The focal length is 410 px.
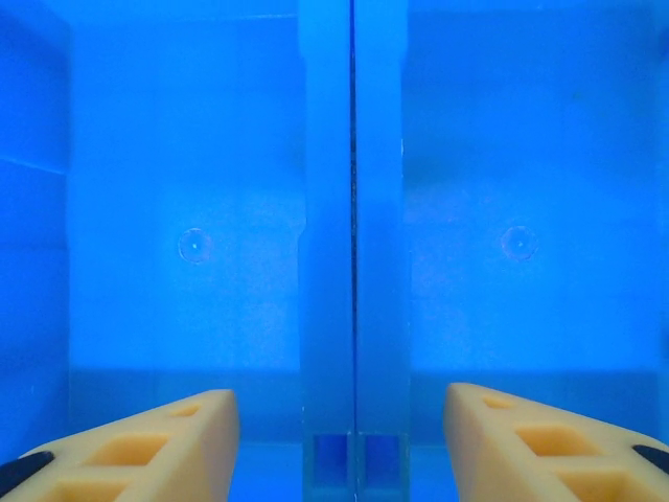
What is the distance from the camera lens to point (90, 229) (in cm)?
19.4

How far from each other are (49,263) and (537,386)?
0.735 feet

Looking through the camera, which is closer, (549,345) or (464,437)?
(464,437)

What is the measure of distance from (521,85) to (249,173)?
0.131 meters

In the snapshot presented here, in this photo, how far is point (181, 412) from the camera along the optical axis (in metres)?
0.079

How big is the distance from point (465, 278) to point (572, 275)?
0.047 meters

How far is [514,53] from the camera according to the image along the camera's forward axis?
0.184m

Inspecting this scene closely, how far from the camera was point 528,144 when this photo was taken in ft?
0.600

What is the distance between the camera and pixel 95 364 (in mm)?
191

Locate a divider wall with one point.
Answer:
[352,209]

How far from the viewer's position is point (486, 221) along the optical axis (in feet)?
0.603

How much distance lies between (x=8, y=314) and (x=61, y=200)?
2.26 inches

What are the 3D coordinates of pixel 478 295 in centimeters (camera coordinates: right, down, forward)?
(6.4, 2.0, 18.3)

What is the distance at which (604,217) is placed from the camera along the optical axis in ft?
0.593

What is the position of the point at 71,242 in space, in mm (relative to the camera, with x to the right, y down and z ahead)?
(-126, -4, 193)

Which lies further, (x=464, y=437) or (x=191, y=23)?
(x=191, y=23)

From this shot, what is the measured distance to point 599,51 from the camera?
0.596 feet

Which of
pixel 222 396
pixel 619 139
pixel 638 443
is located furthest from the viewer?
pixel 619 139
